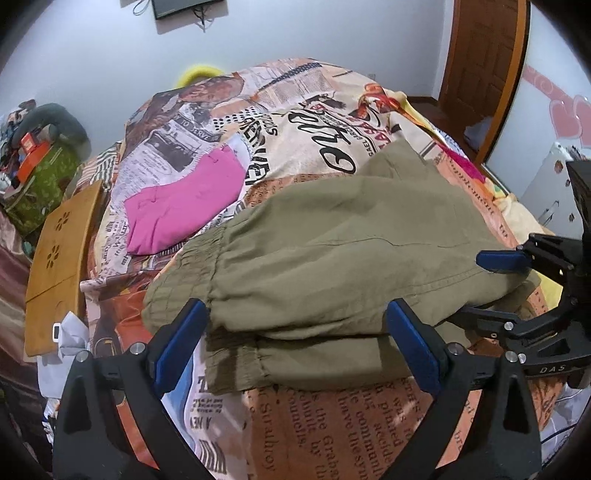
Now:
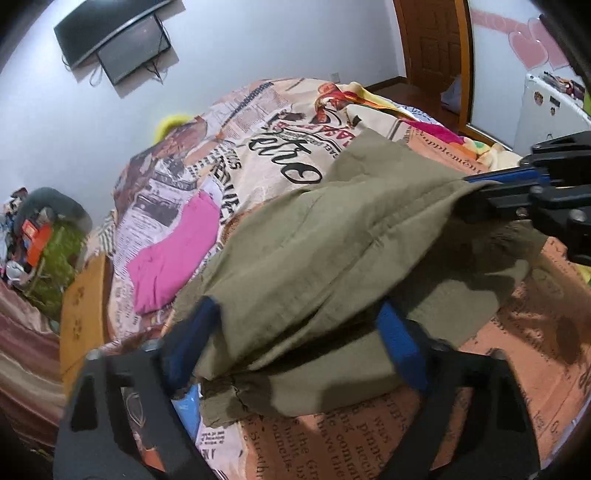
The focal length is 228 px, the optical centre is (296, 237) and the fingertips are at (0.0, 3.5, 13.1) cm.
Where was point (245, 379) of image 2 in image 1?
[265, 348]
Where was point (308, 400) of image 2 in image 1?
[325, 377]
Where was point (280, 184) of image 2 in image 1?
[316, 163]
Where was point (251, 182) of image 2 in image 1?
[287, 152]
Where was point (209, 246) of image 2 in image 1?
[229, 202]
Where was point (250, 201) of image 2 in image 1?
[283, 170]
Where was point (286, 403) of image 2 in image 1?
[303, 378]
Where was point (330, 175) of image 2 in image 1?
[363, 170]
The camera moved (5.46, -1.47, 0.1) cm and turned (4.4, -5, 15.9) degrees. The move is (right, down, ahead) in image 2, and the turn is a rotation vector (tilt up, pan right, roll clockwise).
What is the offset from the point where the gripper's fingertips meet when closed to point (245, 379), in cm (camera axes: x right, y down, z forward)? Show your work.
Same point in image 1: (265, 348)
Lens distortion: too large to triangulate
Estimated depth ≈ 13.5 cm
Right of the camera ≈ -3.6 cm
Down from the camera ≈ 10.0 cm
From the fingertips = (right, down, depth) − fingertips = (-3.6, 10.0, 13.5) − (0.0, 3.5, 13.1) = (-3.6, 6.5, 0.4) cm
Between the fingers? no
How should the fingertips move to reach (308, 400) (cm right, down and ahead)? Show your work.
Same point in image 1: (325, 377)
Lens distortion: too large to triangulate
Estimated depth ≈ 11.3 cm
Right of the camera ≈ 0.8 cm
Down from the camera ≈ 10.0 cm
From the fingertips = (right, down, depth) − fingertips = (0.8, 10.0, 11.3) − (0.0, 3.5, 13.1) = (0.8, 6.5, -1.8) cm
Between the fingers? no
